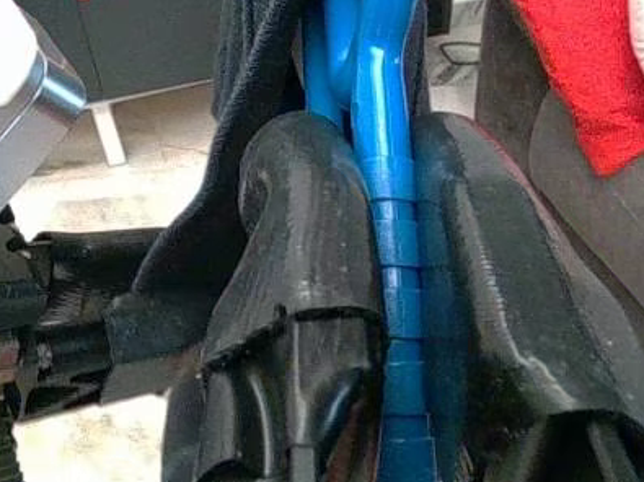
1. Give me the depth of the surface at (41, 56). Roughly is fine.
0.09 m
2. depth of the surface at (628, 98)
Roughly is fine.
0.72 m
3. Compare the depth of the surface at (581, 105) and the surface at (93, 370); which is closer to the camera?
the surface at (93, 370)
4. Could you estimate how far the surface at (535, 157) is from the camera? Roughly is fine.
0.85 m
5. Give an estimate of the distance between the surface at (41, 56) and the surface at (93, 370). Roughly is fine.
0.08 m
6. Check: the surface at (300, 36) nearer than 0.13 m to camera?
yes
